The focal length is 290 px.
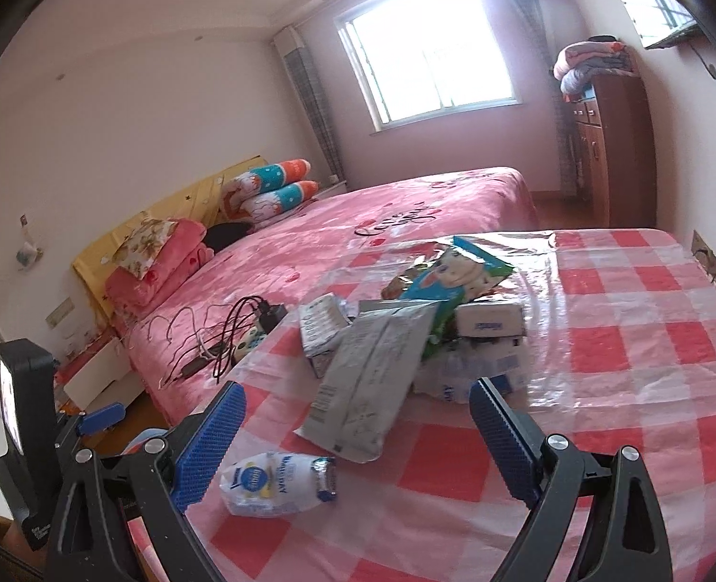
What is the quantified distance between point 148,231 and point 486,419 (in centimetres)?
181.3

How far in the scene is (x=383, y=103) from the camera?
2492 mm

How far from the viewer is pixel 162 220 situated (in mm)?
1417

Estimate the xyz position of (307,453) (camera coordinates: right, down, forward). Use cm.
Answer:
(-4.1, 13.0, 20.7)

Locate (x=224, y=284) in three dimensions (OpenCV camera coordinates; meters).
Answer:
(-0.562, -0.032, 1.143)

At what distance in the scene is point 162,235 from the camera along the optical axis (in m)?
1.36

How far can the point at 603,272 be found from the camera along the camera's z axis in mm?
255

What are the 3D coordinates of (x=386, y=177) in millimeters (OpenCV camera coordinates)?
(288, -1156, 2803)

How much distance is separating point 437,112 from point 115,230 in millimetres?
2760

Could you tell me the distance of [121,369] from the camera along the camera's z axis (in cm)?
124.2

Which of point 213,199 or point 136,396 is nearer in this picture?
point 136,396

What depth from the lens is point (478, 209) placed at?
2.779 ft

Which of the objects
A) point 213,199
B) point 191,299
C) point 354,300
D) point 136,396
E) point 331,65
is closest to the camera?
point 354,300

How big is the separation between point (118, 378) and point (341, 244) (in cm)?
151.7

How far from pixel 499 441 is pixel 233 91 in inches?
124.48

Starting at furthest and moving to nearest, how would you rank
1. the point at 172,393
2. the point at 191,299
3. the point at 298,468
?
the point at 191,299
the point at 172,393
the point at 298,468

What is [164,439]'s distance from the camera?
0.06 meters

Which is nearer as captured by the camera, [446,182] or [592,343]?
[592,343]

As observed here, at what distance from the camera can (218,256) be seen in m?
1.70

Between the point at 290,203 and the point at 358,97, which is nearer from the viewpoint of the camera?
the point at 290,203

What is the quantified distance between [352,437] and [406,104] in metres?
2.96

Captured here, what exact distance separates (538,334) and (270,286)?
794mm

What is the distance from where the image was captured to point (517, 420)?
7.7cm
